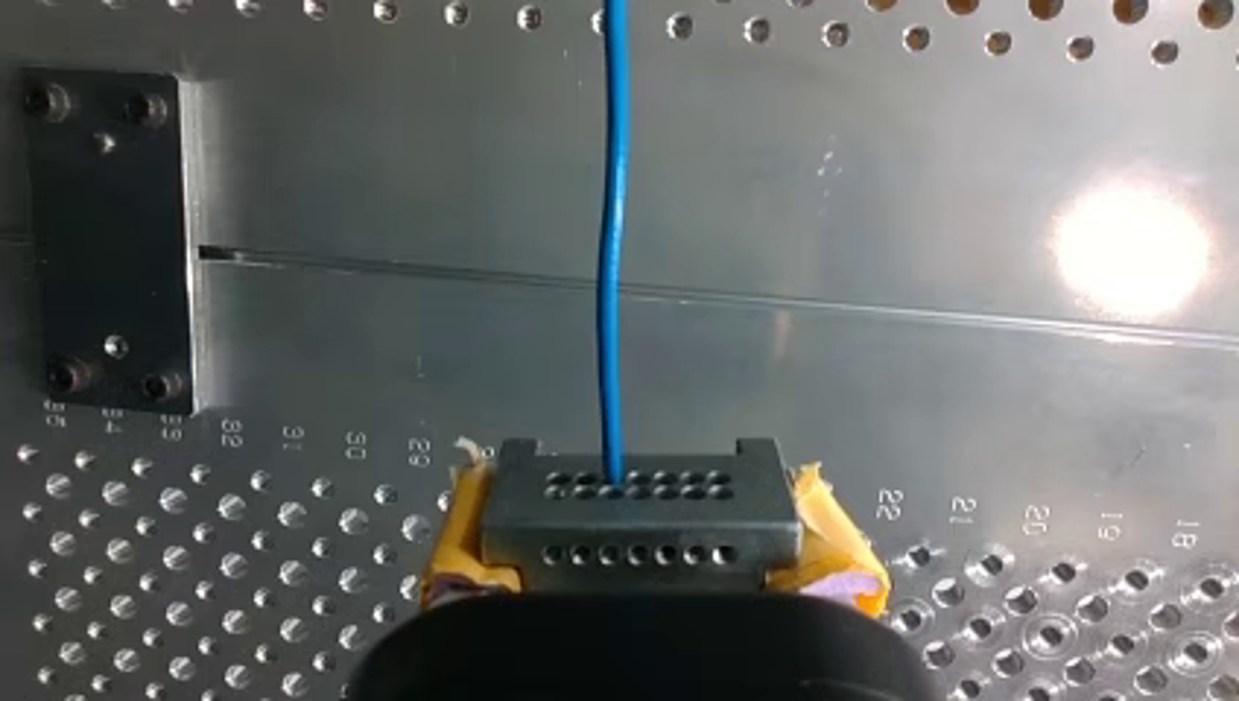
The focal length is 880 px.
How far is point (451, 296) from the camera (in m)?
0.26
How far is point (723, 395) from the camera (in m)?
0.25
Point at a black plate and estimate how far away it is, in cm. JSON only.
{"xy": [106, 240], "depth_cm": 26.1}
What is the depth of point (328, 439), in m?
0.27
